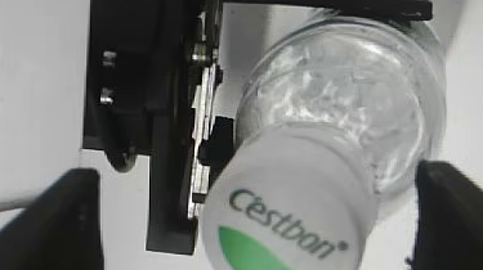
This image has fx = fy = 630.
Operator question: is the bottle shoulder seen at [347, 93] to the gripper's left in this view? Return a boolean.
False
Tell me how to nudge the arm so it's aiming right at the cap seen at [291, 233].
6 millimeters to the right, 0 millimeters down
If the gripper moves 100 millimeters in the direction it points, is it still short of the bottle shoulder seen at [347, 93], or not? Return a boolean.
False
